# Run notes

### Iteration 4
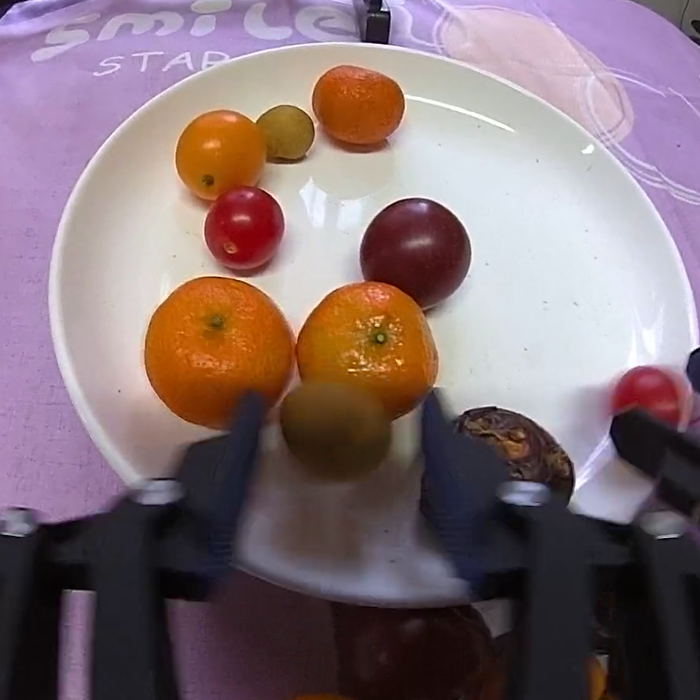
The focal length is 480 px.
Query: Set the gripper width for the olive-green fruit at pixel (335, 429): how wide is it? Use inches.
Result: 1.0 in

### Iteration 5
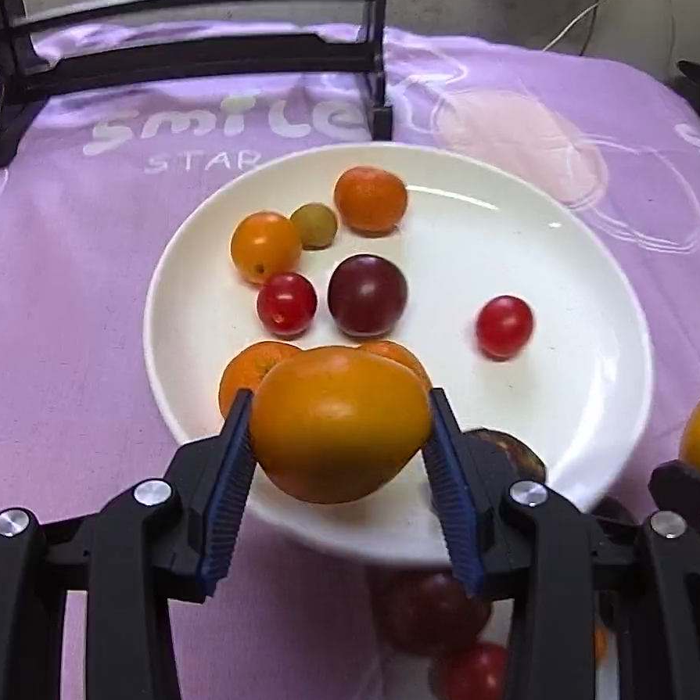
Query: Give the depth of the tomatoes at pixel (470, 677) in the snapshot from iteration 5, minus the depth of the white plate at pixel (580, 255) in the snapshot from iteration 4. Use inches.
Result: -3.2 in
